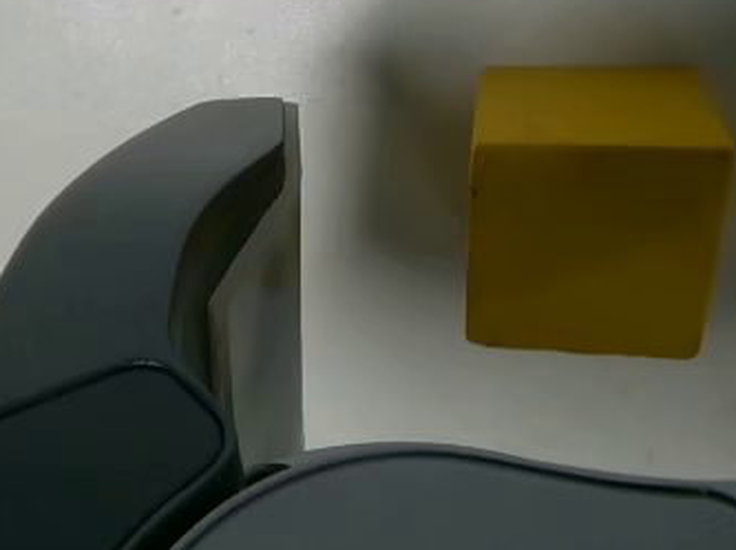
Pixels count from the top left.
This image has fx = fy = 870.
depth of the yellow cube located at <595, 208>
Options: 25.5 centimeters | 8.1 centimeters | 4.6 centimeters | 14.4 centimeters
14.4 centimeters
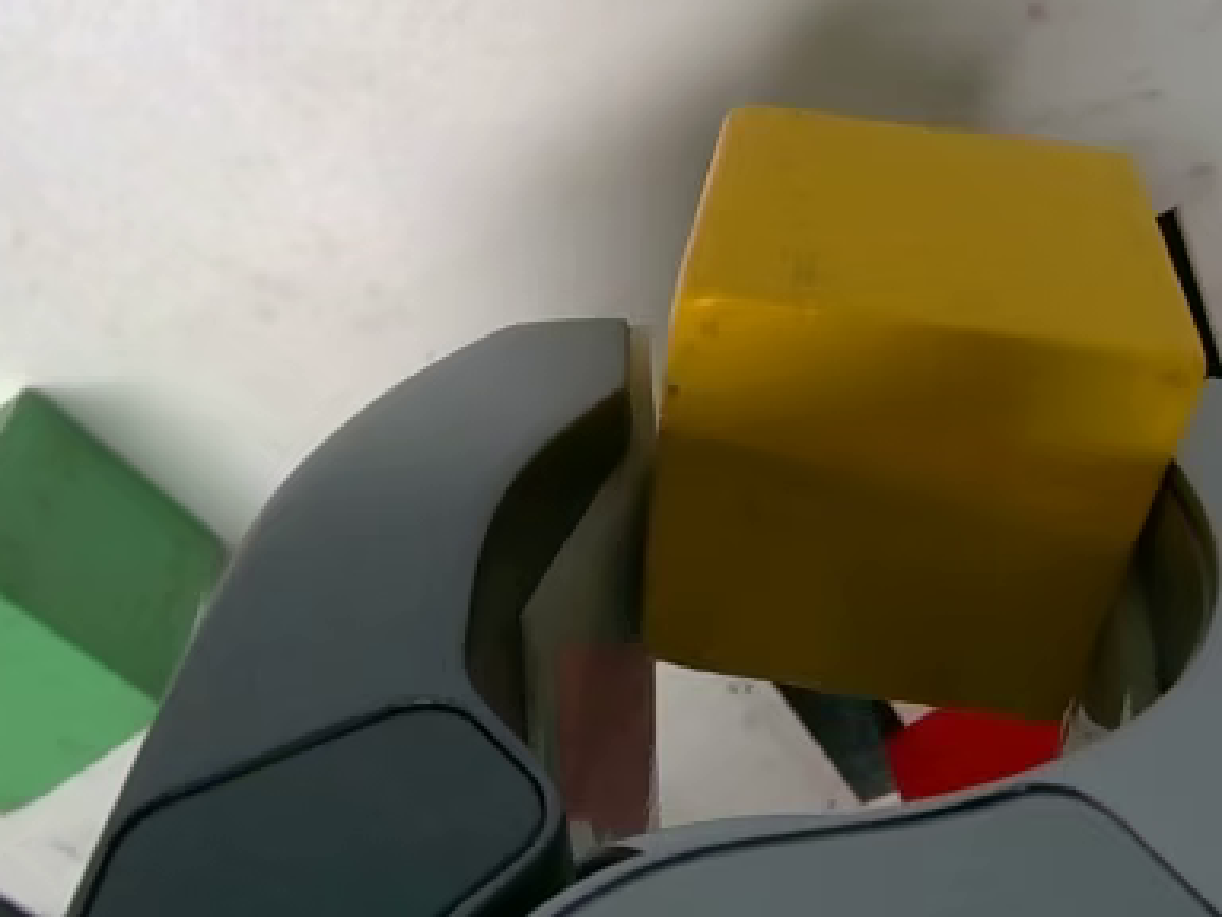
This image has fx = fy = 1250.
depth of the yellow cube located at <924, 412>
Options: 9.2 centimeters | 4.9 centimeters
9.2 centimeters
